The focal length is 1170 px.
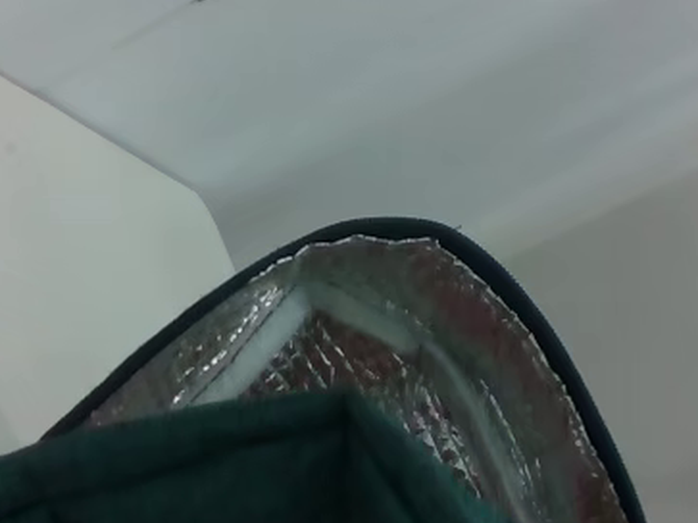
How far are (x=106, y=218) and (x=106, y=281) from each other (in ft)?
0.19

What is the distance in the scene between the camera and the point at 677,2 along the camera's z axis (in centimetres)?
85.9

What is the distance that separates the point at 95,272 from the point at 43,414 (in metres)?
0.14

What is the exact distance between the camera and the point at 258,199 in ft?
2.99

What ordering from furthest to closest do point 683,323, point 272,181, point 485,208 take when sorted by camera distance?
point 683,323, point 485,208, point 272,181

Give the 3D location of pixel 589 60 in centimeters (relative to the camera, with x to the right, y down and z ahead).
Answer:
(17.8, -14.9, 90.2)

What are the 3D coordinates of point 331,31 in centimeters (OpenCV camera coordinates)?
(-1.0, -13.1, 68.4)

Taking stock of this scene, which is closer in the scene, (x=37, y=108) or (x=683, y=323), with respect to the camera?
(x=37, y=108)

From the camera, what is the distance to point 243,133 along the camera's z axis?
0.78 m

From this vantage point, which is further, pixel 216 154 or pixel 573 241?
pixel 573 241

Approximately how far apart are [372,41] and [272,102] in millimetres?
75

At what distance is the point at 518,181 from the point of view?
114.8cm

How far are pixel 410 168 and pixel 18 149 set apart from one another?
0.47 metres

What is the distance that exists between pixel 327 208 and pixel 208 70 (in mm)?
336

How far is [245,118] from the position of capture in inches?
29.67

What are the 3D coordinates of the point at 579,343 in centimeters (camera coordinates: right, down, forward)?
(28.2, 10.1, 145.2)

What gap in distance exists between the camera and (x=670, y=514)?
1.46 m

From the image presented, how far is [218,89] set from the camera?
69.8cm

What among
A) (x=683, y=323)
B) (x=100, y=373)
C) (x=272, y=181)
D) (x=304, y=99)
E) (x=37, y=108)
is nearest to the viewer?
(x=100, y=373)

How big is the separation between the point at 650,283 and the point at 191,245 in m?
0.80

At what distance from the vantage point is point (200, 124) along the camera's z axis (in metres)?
0.74

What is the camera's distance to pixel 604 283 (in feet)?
4.73

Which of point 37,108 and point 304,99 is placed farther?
point 304,99
